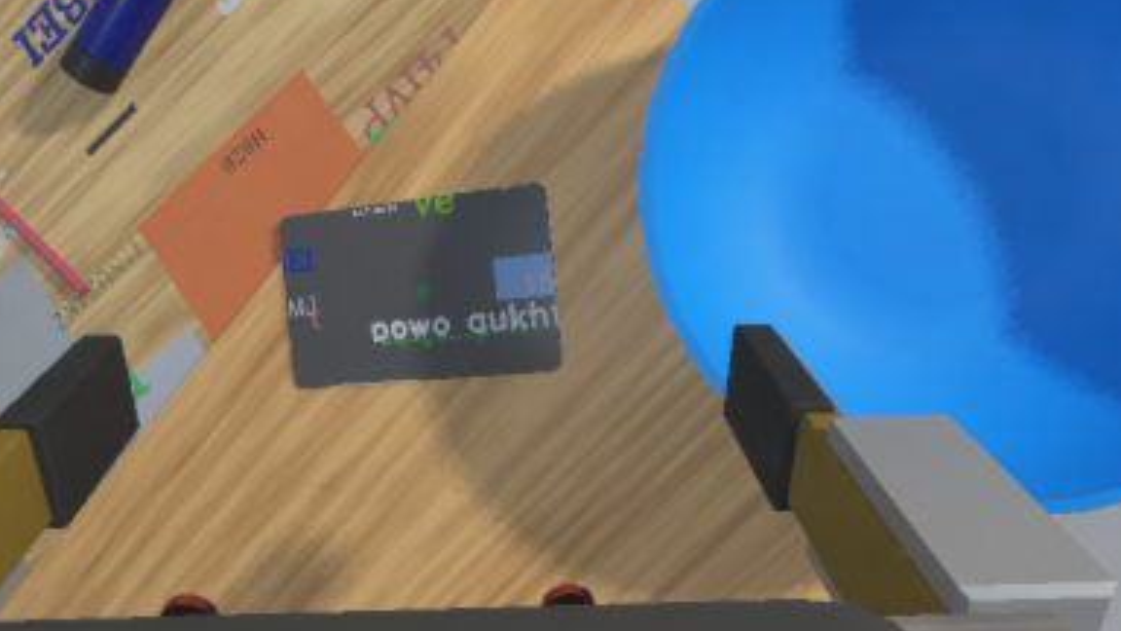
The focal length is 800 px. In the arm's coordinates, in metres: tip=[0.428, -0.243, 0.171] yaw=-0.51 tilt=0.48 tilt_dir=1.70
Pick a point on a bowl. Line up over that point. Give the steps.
Bowl: pixel (1040, 153)
Where the gripper would land: (540, 340)
Gap right in the picture: about 0.124 m
Gap up in the picture: about 0.045 m
Picture right, in the arm's axes = (cos(yaw), sin(yaw)) = (cos(-0.51), sin(-0.51)) = (0.873, -0.488)
Picture up, in the arm's axes = (-sin(yaw), cos(yaw)) = (0.488, 0.873)
Move = gap right * picture right + gap up * picture up = 0.124 * (0.873, -0.488) + 0.045 * (0.488, 0.873) = (0.130, -0.021) m
Target = tip + move = (0.428, -0.243) + (0.130, -0.021) = (0.558, -0.264) m
Distance to move = sqrt(0.130^2 + (-0.021)^2) = 0.132 m
Lined up before moving (within 0.02 m)? 0.132 >= 0.02, so no
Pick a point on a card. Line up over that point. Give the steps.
Card: pixel (421, 290)
Where the gripper would land: (540, 340)
Gap right in the picture: about -0.036 m
Gap up in the picture: about 0.014 m
Picture right, in the arm's axes = (cos(yaw), sin(yaw)) = (cos(-0.51), sin(-0.51)) = (0.873, -0.488)
Picture up, in the arm's axes = (-sin(yaw), cos(yaw)) = (0.488, 0.873)
Move = gap right * picture right + gap up * picture up = -0.036 * (0.873, -0.488) + 0.014 * (0.488, 0.873) = (-0.025, 0.030) m
Target = tip + move = (0.428, -0.243) + (-0.025, 0.030) = (0.403, -0.213) m
Distance to move = sqrt((-0.025)^2 + 0.030^2) = 0.039 m
Lined up before moving (within 0.02 m)? 0.039 >= 0.02, so no
